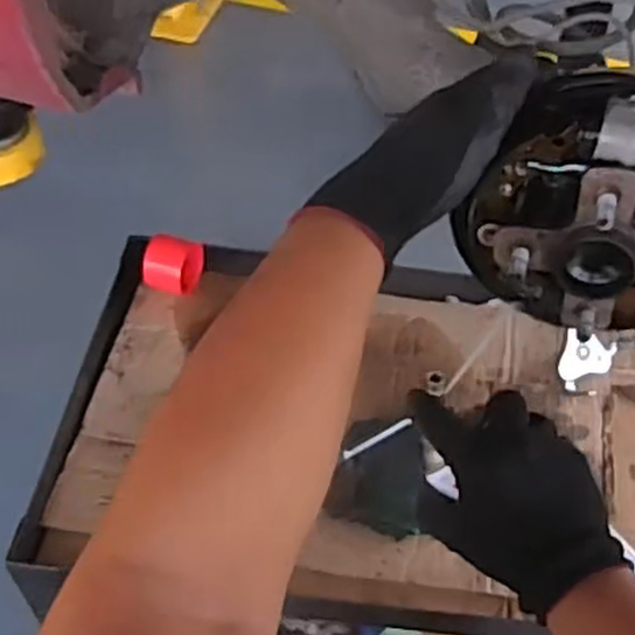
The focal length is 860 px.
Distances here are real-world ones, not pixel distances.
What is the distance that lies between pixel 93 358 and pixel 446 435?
57.3 centimetres

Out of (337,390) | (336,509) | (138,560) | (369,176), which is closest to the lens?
(138,560)

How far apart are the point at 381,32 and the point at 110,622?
0.539 m

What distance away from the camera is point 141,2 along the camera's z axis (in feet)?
2.339

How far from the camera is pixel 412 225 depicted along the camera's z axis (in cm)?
48.8

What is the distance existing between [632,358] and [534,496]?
1.867 ft

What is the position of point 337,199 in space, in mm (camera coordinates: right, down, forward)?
(13, -64, 497)

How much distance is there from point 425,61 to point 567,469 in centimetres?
34.2

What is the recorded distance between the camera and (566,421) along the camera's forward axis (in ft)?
3.123

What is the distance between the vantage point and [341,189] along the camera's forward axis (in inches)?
19.60

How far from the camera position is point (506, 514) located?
513 mm

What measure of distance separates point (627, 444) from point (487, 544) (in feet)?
1.561

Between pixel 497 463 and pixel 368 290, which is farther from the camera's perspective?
pixel 497 463

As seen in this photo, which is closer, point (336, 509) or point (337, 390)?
point (337, 390)

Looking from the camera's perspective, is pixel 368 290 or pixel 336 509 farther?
pixel 336 509

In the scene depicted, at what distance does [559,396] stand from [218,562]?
0.715m

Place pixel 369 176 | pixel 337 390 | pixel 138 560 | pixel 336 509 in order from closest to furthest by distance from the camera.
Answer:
pixel 138 560
pixel 337 390
pixel 369 176
pixel 336 509

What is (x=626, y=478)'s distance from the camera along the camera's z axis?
2.965 feet

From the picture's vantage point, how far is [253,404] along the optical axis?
0.359 meters

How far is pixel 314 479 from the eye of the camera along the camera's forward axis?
40.3cm

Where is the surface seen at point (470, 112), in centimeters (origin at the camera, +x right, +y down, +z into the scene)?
(8.6, -11.1, 49.2)

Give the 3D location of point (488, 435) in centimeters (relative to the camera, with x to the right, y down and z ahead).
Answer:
(10.7, 7.5, 52.5)

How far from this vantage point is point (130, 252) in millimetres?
1062
